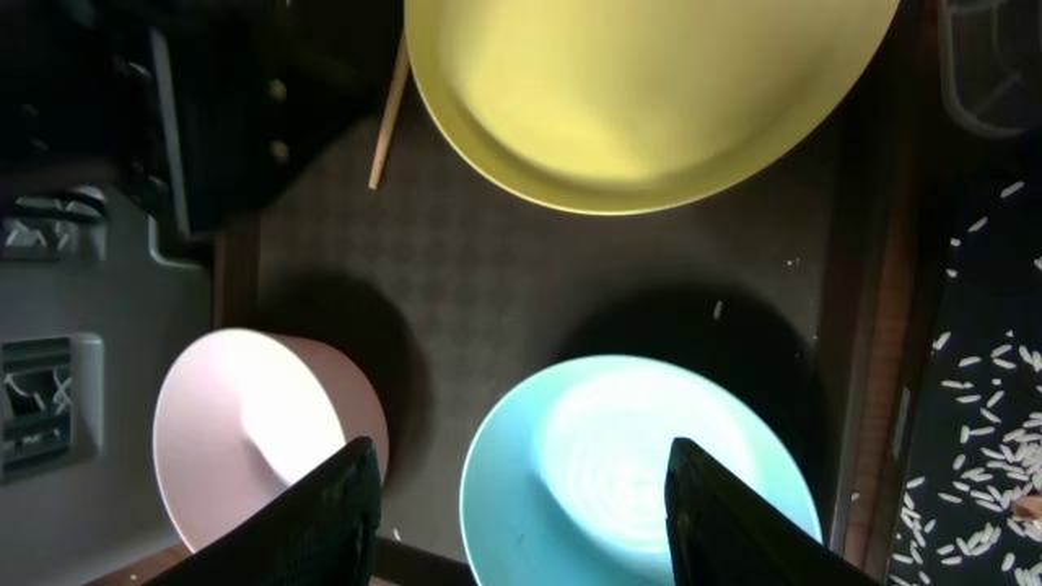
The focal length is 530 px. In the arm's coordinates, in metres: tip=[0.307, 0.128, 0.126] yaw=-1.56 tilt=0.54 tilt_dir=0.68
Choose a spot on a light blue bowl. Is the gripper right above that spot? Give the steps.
Light blue bowl: at (547, 534)
Spot straight below the gripper: (626, 374)
Offset right in the image ~ -0.032 m
Offset up in the image ~ -0.069 m
Image right, in the arm's axes = (cos(yaw), sin(yaw)) = (cos(-1.56), sin(-1.56)) = (0.011, -1.000)
Image up, in the arm's axes = (-sin(yaw), cos(yaw)) = (1.000, 0.011)
Move = offset right * image right + offset up * image up = -0.032 * (0.011, -1.000) + (-0.069) * (1.000, 0.011) = (-0.069, 0.031) m
New position = tip + move = (0.307, 0.128) + (-0.069, 0.031) = (0.238, 0.159) m
Distance to move = sqrt((-0.069)**2 + 0.031**2) = 0.076 m
Lined up (within 0.02 m)? 0.076 >= 0.02, so no
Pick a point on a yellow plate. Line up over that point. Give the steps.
Yellow plate: at (616, 104)
Spot straight below the gripper: (626, 374)
Offset right in the image ~ -0.005 m
Offset up in the image ~ 0.109 m
Image right, in the arm's axes = (cos(yaw), sin(yaw)) = (cos(-1.56), sin(-1.56)) = (0.011, -1.000)
Image up, in the arm's axes = (-sin(yaw), cos(yaw)) = (1.000, 0.011)
Move = offset right * image right + offset up * image up = -0.005 * (0.011, -1.000) + 0.109 * (1.000, 0.011) = (0.109, 0.006) m
New position = tip + move = (0.307, 0.128) + (0.109, 0.006) = (0.416, 0.134) m
Distance to move = sqrt(0.109**2 + 0.006**2) = 0.109 m
Lined up before the move (within 0.02 m)? 0.109 >= 0.02, so no
